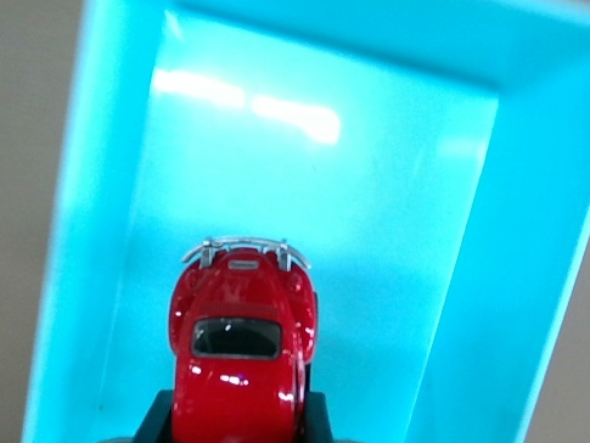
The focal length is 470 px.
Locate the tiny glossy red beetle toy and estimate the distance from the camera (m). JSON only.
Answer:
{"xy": [242, 375], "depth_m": 0.125}

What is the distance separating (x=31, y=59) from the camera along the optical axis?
282 millimetres

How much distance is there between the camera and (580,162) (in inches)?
9.54

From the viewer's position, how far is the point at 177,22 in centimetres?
29.0

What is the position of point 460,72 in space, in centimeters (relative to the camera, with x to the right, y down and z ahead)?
(10.2, -9.2, 30.0)

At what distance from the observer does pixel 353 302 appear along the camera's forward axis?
32.1cm

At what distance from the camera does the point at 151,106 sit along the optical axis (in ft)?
0.958

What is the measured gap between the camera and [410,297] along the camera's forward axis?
32.5cm

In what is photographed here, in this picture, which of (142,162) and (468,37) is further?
(142,162)

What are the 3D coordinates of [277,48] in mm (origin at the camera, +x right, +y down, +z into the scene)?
(-11, -108, 300)

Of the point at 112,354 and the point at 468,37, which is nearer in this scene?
the point at 468,37

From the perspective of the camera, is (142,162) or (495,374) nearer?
(495,374)

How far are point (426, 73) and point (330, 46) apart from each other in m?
0.064

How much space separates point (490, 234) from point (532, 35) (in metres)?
0.115

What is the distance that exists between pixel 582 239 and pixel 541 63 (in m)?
0.098

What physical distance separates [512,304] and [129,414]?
9.95 inches

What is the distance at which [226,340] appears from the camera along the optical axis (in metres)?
0.130

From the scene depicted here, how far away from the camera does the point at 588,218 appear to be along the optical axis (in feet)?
0.757
